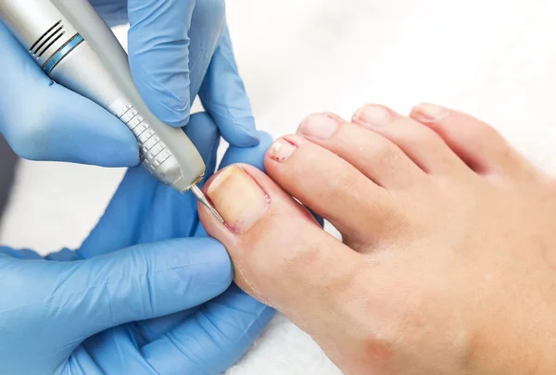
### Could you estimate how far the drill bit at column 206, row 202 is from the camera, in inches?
8.9in

